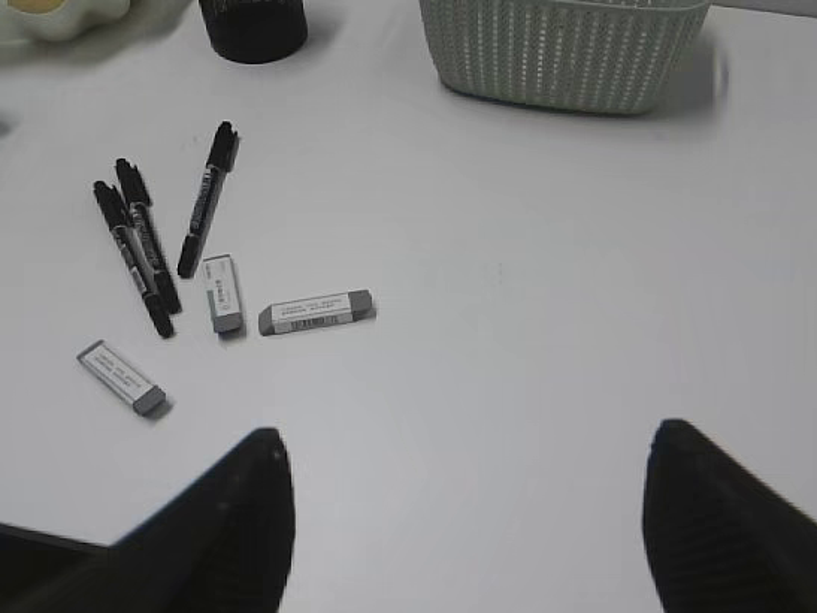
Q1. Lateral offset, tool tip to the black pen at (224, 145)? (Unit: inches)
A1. left by 6 inches

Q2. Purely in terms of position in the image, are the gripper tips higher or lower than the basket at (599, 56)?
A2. lower

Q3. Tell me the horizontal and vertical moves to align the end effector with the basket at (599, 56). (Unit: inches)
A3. right by 4 inches, then up by 1 inch

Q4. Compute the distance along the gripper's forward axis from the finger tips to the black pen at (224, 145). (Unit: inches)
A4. 16 inches

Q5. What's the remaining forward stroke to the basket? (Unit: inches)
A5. 17 inches

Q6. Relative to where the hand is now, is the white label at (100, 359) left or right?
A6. left

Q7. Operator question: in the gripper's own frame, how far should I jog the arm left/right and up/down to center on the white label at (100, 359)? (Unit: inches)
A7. left by 7 inches, then down by 4 inches

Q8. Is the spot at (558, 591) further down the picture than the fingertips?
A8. yes

